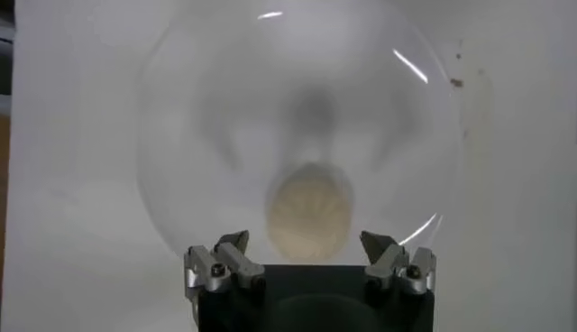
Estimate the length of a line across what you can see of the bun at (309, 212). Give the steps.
Actual span ≈ 8.6 cm
Endpoints: (266, 212), (352, 212)
Span in pixels = 352 - 266 = 86 px
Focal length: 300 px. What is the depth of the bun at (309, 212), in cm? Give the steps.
Depth = focal length * actual span / span in pixels = 300 * 8.6 / 86 = 30.0 cm
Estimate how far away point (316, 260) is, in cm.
29.8
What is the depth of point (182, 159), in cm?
28.5
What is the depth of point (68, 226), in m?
0.278
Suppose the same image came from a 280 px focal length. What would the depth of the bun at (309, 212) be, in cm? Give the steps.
Depth = focal length * actual span / span in pixels = 280 * 8.6 / 86 = 28.0 cm
